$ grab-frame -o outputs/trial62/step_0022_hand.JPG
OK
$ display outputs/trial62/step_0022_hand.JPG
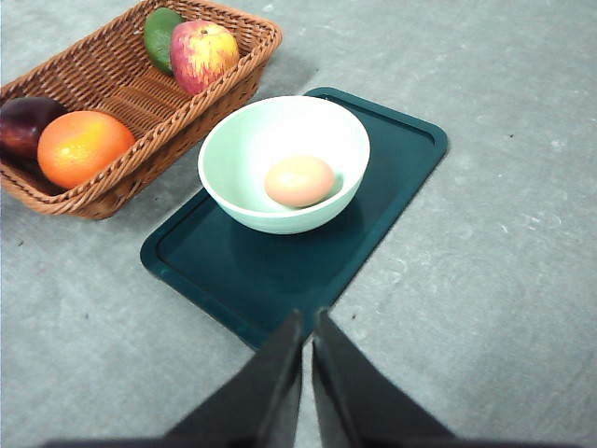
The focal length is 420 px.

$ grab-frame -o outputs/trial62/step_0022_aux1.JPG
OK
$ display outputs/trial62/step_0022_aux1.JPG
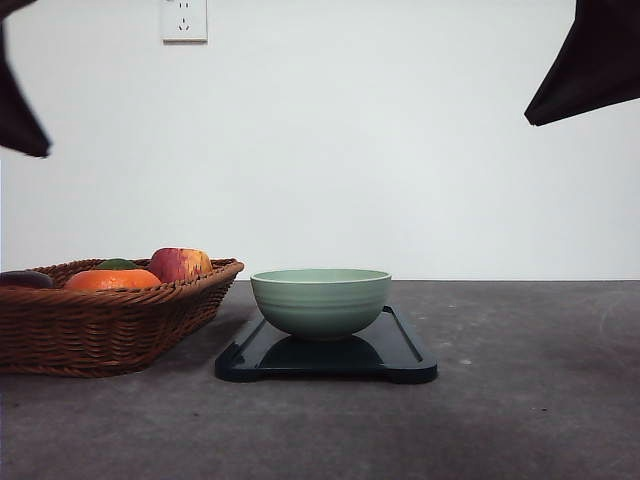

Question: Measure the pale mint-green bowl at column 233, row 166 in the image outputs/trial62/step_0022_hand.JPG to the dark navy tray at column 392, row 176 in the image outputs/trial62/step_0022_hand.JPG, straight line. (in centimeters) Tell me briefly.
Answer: 14.2 cm

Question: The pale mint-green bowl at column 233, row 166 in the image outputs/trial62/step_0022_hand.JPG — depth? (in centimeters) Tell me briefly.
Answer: Close to 35.7 cm.

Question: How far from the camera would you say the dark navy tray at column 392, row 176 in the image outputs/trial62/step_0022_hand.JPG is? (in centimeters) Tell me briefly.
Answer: It's about 38.2 cm away.

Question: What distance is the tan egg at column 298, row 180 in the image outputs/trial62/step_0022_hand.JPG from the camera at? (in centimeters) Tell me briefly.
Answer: It's 32.9 cm away.

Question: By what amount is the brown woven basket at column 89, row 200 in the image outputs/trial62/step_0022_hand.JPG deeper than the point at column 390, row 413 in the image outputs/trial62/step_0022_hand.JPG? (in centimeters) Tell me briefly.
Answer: Estimated 25.2 cm.

